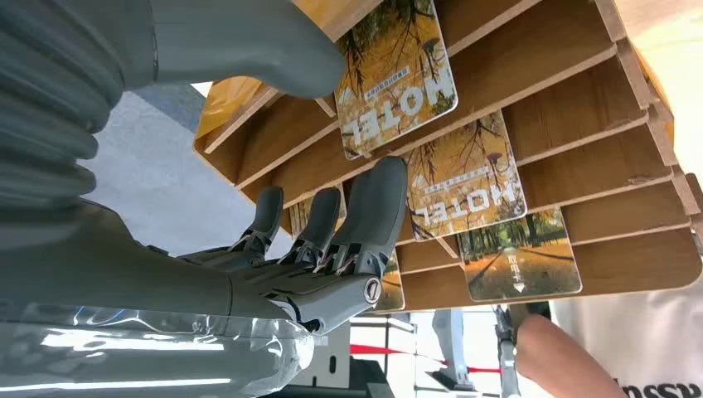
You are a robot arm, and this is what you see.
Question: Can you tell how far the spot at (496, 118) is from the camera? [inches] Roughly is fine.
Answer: approximately 6 inches

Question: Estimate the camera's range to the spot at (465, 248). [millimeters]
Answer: approximately 189 millimeters

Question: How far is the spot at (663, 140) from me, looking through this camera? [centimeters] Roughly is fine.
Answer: approximately 12 centimeters

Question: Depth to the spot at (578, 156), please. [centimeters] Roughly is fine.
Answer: approximately 14 centimeters

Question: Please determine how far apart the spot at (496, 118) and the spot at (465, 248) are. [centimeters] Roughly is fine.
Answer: approximately 8 centimeters

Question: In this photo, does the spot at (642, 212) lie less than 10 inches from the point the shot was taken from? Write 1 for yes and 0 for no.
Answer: 1

